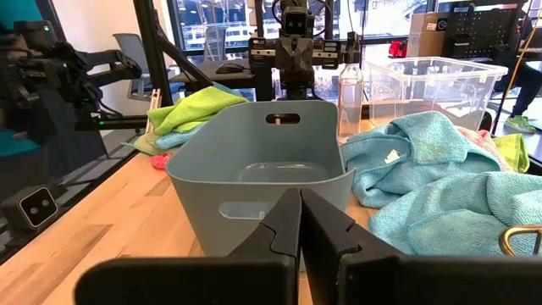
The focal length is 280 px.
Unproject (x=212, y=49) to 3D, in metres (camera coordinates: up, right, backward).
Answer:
(1.193, -0.734, -3.179)

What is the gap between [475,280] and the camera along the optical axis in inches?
1.38

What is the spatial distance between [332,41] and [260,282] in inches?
22.08

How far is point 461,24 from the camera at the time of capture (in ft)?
6.60

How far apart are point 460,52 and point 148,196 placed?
2.44 metres

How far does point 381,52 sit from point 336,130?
11.369 ft

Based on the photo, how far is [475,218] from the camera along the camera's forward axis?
28.5cm

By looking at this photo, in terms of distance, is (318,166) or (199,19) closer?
(318,166)

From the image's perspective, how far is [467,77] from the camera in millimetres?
458

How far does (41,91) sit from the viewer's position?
0.64 m

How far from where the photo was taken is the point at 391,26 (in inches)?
130.68

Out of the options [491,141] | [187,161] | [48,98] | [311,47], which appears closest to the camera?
[187,161]

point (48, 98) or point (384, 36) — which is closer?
point (48, 98)

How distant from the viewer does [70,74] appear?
2.361 ft

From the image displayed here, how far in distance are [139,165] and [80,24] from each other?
9.632 ft

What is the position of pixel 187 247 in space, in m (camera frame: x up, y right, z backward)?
(-0.116, -0.107, -0.332)

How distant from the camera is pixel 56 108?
721mm

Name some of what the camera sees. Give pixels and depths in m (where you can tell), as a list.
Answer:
- clear bin [436, 85]
- tub [263, 169]: 0.496 m
